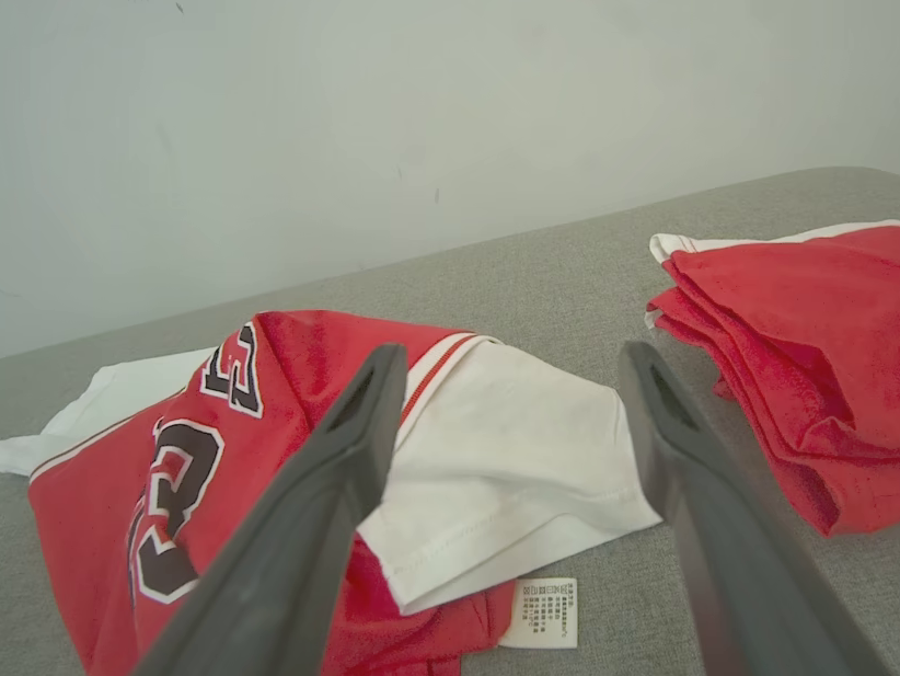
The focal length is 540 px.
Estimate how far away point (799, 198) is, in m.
0.431
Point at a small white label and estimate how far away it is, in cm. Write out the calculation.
Pixel: (543, 627)
Edges: (512, 613), (577, 613)
Size in the image = 577 - 512 = 65 px
Physical size ≈ 2.5 cm
Depth = focal length * physical size / size in the image = 540 * 2.5 / 65 = 20.8 cm
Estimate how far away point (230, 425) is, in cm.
22.3
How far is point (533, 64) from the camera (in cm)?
53.7
